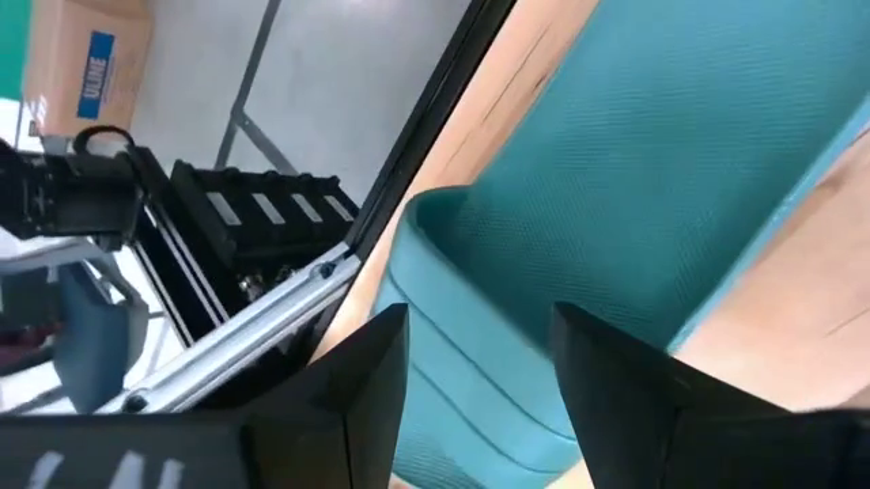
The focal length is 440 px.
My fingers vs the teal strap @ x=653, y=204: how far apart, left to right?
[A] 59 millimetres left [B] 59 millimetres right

B

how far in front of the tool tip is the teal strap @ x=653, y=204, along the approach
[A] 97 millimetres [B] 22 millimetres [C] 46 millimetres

C

